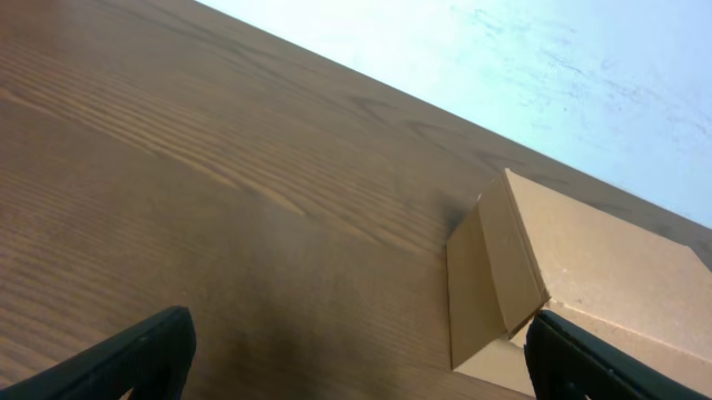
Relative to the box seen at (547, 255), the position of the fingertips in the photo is lower.
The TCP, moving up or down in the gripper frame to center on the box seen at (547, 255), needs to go 5.6 centimetres down.
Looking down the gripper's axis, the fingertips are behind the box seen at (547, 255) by 11.6 centimetres.
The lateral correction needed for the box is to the right.
